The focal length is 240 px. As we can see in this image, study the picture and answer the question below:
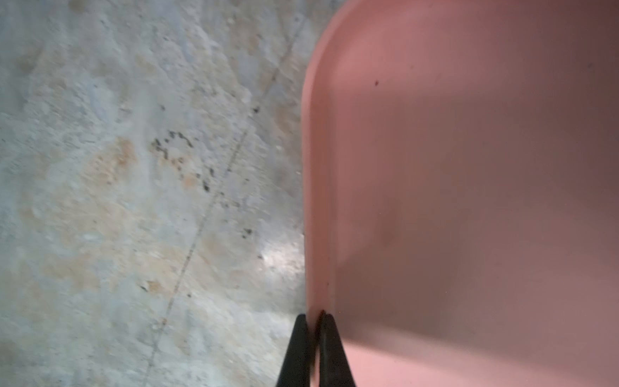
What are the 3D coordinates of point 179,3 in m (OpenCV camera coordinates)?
(-0.047, -0.065, 0.087)

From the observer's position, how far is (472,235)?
77mm

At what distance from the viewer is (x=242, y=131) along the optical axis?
9.1 centimetres

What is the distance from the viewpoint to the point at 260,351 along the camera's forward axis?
0.11 meters

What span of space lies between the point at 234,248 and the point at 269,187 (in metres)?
0.03

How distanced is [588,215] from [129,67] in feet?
0.55

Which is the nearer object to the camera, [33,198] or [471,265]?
[471,265]

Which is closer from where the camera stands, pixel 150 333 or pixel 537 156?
pixel 537 156

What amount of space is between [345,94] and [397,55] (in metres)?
0.02

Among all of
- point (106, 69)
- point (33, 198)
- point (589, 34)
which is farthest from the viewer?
point (33, 198)

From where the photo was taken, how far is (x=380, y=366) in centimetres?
9.6

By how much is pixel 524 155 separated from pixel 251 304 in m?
0.11

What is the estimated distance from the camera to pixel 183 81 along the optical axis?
9.3cm

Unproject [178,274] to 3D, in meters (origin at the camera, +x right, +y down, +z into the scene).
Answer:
(-0.062, 0.036, 0.114)

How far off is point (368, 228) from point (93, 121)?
0.421 ft

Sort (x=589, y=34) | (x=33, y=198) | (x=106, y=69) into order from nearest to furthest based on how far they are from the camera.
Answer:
(x=589, y=34)
(x=106, y=69)
(x=33, y=198)

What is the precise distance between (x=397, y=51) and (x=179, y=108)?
8.2 centimetres

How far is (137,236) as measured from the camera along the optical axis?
11.7 cm

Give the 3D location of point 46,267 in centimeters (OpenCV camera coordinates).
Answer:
(-15.0, 3.9, 13.8)

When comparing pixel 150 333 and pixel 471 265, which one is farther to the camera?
pixel 150 333

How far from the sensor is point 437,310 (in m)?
0.09

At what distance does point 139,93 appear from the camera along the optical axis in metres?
0.10

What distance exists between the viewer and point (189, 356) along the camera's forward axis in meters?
0.12
